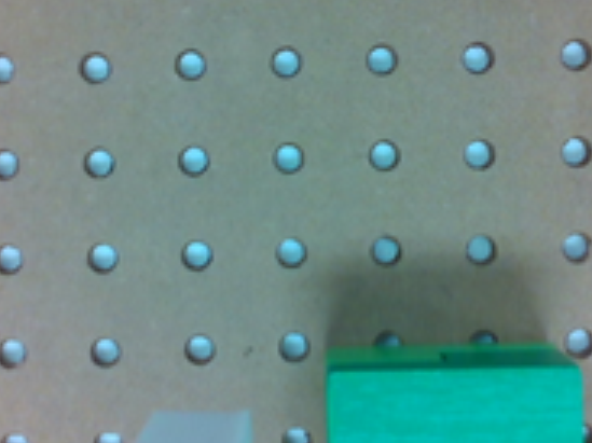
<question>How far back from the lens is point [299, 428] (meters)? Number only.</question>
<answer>0.269</answer>
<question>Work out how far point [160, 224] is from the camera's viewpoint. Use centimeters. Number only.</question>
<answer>26.4</answer>
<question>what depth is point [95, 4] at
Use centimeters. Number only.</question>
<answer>26.0</answer>
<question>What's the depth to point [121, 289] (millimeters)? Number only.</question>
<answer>266</answer>
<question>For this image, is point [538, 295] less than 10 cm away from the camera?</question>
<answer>Nope.</answer>
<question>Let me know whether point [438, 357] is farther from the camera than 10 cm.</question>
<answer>Yep.</answer>
